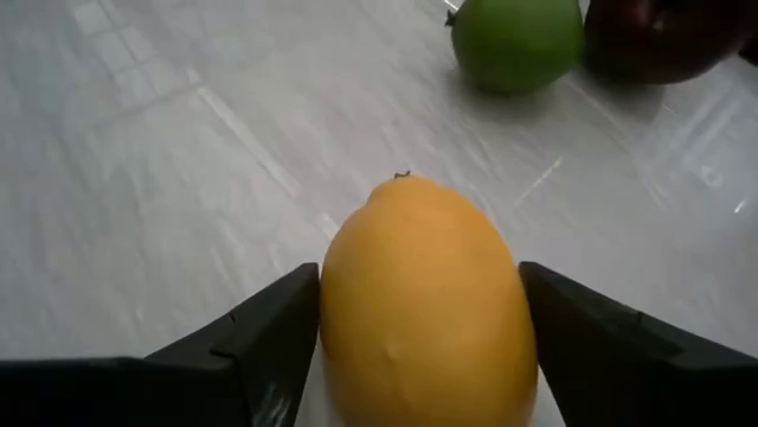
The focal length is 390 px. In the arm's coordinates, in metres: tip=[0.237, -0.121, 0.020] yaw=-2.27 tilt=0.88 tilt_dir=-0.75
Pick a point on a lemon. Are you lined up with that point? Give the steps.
Lemon: pixel (428, 310)
Where the gripper would land if it went straight down: (420, 283)
Offset right in the picture ~ -0.003 m
Offset up in the picture ~ -0.014 m
Picture right, in the arm's axes = (cos(yaw), sin(yaw)) = (cos(-2.27), sin(-2.27)) = (-0.644, -0.765)
Picture up, in the arm's axes = (-sin(yaw), cos(yaw)) = (0.765, -0.644)
Move = offset right * picture right + offset up * picture up = -0.003 * (-0.644, -0.765) + (-0.014) * (0.765, -0.644) = (-0.009, 0.011) m
New position = tip + move = (0.237, -0.121) + (-0.009, 0.011) = (0.228, -0.110) m
Distance to move = sqrt((-0.009)**2 + 0.011**2) = 0.014 m
Lined up (within 0.02 m)? 0.014 < 0.02, so yes
